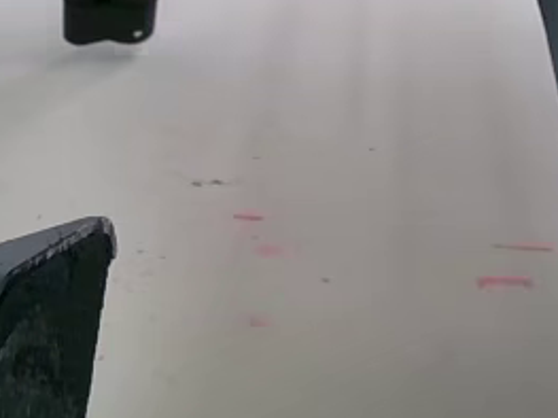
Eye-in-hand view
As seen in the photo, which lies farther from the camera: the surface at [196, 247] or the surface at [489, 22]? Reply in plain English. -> The surface at [489, 22], by depth.
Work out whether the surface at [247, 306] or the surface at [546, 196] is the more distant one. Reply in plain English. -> The surface at [546, 196] is the more distant one.
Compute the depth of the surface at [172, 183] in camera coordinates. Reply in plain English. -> The depth is 14 in.
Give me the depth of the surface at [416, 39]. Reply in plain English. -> Estimated at 18 in.
